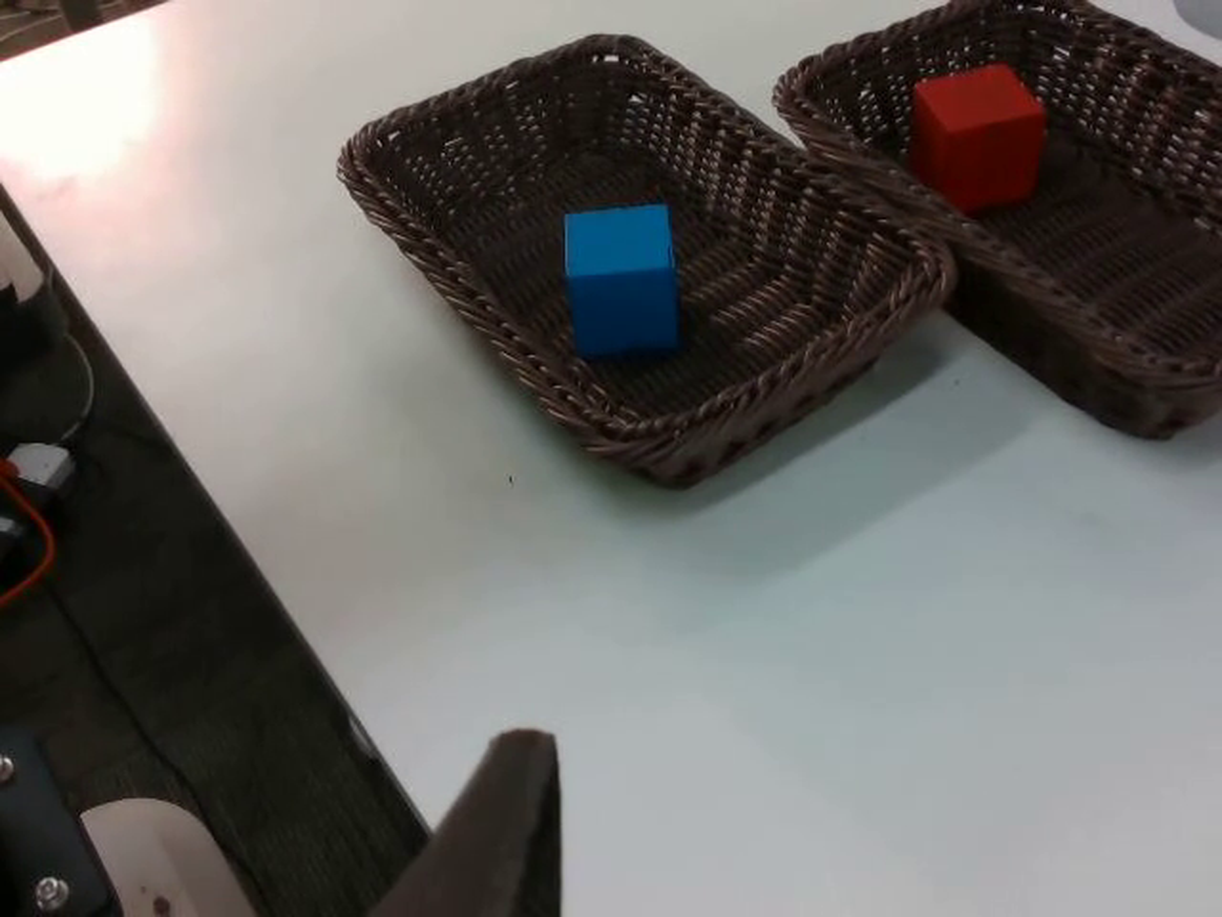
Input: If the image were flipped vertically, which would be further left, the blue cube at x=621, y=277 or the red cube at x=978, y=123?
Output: The blue cube.
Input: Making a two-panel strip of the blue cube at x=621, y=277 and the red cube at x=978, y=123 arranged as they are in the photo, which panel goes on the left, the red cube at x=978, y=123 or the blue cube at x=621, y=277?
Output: The blue cube.
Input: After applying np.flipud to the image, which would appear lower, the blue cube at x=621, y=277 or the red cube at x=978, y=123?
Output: The red cube.
